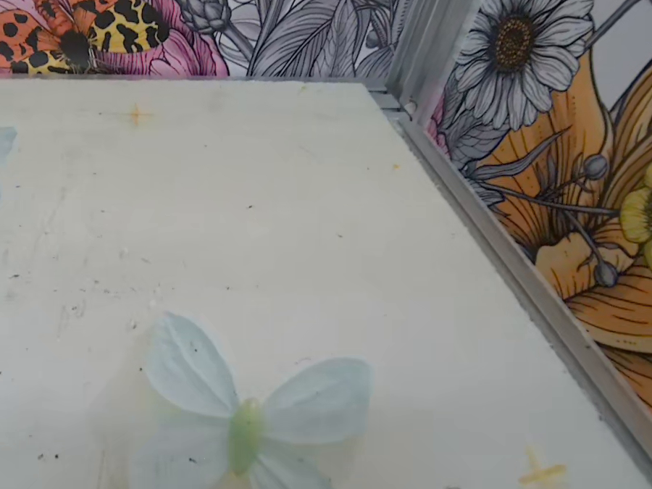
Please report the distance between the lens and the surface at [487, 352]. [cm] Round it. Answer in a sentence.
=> I'd say 27 cm.
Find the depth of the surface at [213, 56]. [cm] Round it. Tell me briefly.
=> 43 cm or so.
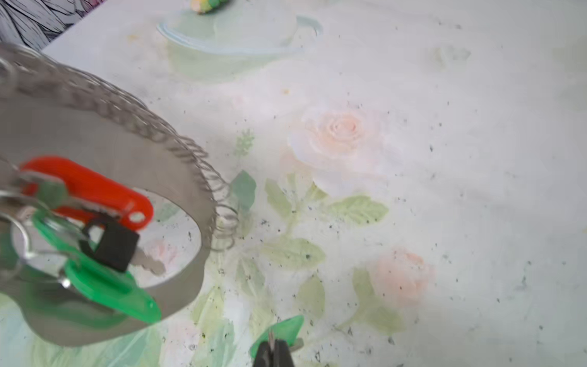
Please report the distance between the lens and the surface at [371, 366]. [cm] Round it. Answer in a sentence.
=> I'd say 19 cm.
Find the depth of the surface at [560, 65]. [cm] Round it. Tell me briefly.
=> 31 cm or so.
